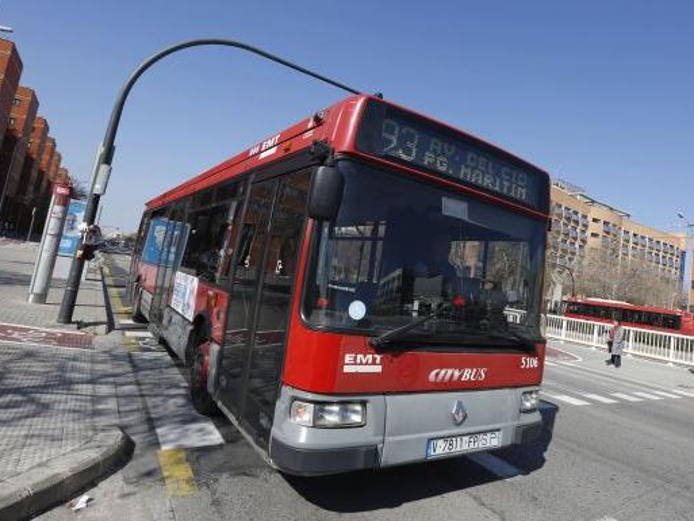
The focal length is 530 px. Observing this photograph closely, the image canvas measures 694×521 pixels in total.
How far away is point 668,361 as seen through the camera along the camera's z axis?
69.3 feet

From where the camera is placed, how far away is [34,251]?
40309 millimetres

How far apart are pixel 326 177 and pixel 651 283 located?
79.5m

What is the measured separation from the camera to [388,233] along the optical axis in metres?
4.00

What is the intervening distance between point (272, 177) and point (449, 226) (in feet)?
5.83

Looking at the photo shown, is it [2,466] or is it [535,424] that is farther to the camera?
[535,424]

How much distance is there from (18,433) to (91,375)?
2.62m

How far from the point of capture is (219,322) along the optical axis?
5595 millimetres

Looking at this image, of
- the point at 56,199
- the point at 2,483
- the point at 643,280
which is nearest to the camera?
the point at 2,483

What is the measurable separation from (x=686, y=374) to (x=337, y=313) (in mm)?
19903

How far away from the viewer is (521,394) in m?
4.74

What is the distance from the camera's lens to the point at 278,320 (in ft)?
13.7

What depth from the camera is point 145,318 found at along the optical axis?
12091 mm

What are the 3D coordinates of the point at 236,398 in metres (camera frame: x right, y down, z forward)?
(-0.99, 1.24, 4.78)

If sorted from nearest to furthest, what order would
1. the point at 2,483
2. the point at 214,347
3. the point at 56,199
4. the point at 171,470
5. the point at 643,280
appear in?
the point at 2,483 → the point at 171,470 → the point at 214,347 → the point at 56,199 → the point at 643,280

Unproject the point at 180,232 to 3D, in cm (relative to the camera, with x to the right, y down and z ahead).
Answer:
(-283, -49, 915)

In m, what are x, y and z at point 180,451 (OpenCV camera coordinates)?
(-1.56, 1.79, 5.04)

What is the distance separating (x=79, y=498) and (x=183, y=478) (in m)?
0.79

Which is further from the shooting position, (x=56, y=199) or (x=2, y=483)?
(x=56, y=199)

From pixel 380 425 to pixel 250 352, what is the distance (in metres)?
1.41

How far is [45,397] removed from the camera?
5837mm

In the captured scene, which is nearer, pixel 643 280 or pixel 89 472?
pixel 89 472

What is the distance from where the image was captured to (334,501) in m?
4.19
